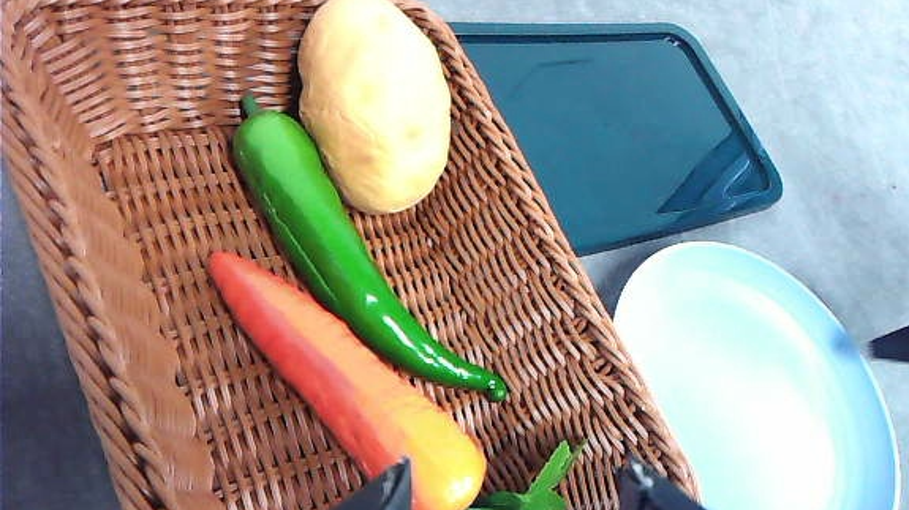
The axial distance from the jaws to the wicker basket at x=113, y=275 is 12.2 centimetres.
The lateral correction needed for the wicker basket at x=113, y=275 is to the left.
